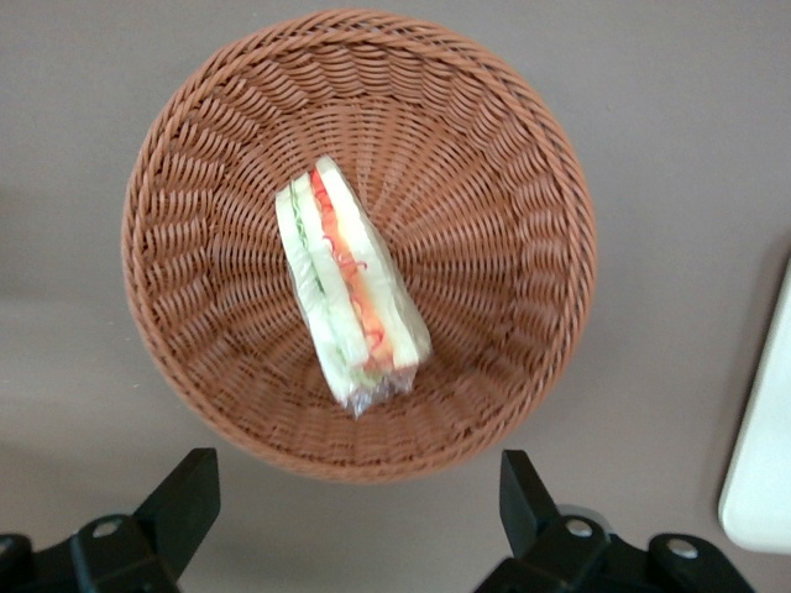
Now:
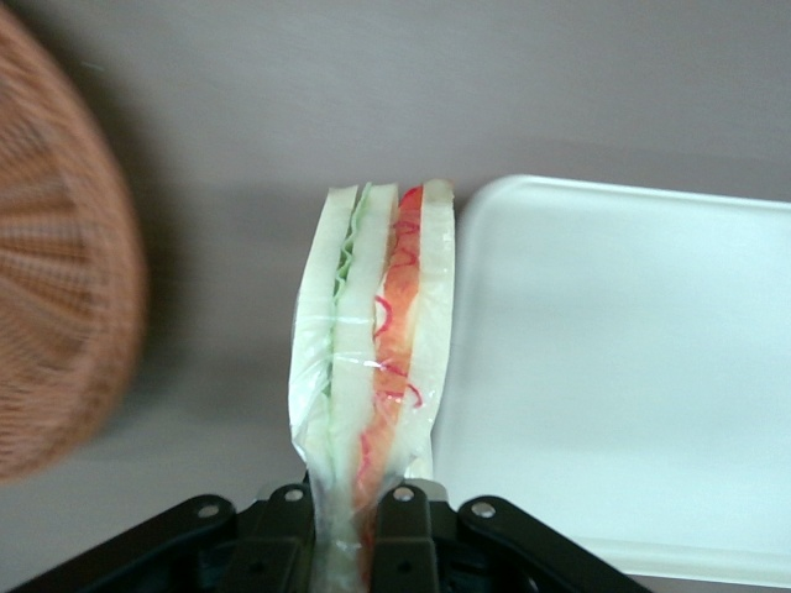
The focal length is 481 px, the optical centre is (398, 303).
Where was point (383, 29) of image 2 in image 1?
[744, 112]
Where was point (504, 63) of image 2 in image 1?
out of view
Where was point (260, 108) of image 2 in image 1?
[639, 170]
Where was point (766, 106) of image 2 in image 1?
out of view
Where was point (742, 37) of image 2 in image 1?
out of view
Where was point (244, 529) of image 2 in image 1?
on the gripper
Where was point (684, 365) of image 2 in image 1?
out of view
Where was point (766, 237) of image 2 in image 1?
out of view
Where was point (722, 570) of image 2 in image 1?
out of view
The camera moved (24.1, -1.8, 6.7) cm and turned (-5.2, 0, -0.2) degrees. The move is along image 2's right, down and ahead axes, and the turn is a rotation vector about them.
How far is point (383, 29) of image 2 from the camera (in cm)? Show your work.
Match in image 1: (744, 112)
Lens distortion: small
Corrected for the turn = (744, 112) rotated by (5.2, 0, 0.2) degrees = (759, 61)
Shift in x = 759 - 383 = 376 px
Pixels from centre = 759 - 398 = 361 px
Depth = (focal length × move right - pixels from centre × move ahead) / shift = (481 × 24.1 - 361 × 6.7) / 376 = (11592.1 - 2418.7) / 376 = 9173.4 / 376 = 24.4 cm
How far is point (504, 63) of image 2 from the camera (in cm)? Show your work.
Match in image 1: out of view, so can't triangulate
Estimated depth ≈ 24.5 cm
